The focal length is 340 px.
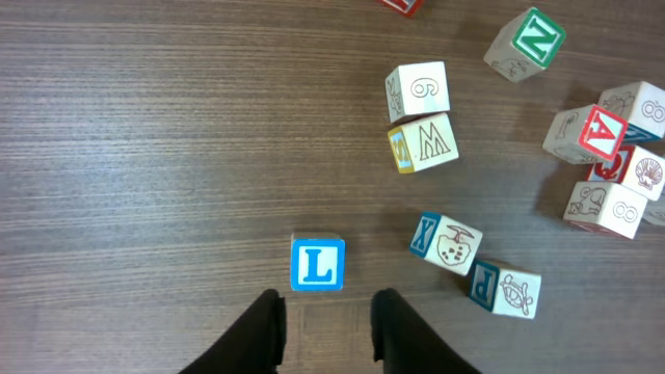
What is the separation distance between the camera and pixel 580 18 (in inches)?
9.89

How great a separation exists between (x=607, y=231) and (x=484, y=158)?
3.76 inches

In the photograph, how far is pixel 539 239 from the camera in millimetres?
249

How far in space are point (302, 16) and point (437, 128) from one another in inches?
4.62

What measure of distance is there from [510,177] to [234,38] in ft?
0.708

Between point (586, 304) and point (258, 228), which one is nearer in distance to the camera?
point (258, 228)

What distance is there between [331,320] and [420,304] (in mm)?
64

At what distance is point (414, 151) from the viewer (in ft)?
0.668

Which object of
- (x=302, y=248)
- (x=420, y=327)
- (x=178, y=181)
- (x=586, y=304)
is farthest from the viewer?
(x=586, y=304)

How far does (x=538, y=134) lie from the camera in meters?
0.248

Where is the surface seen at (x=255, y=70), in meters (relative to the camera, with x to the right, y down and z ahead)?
(-0.052, -0.078, 0.222)

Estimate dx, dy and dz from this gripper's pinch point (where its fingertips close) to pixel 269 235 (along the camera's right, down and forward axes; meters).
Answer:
(-0.042, -0.002, 0.129)

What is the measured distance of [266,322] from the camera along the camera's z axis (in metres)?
0.074

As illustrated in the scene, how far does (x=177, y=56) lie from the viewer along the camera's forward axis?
216mm

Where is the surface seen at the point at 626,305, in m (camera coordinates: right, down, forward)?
(0.227, 0.091, 0.259)

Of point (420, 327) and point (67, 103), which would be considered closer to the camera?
point (420, 327)

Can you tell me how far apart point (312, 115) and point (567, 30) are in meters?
0.203

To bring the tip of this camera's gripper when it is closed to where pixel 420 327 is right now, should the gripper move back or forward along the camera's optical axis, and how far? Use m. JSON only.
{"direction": "back", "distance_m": 0.026}

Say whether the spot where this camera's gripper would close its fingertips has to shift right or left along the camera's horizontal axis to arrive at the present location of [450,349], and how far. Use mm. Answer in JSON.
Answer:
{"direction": "right", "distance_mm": 22}

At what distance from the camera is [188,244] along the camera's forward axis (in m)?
0.218

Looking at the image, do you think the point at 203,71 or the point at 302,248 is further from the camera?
the point at 203,71

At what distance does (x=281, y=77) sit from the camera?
22.4cm

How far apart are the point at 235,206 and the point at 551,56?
0.225 m

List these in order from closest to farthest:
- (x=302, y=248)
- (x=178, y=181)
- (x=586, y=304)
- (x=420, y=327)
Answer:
(x=420, y=327) < (x=302, y=248) < (x=178, y=181) < (x=586, y=304)

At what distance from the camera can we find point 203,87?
218mm

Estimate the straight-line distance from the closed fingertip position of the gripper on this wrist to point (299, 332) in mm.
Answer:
149

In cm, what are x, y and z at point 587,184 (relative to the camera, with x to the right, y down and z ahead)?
(18.3, -0.3, 24.0)
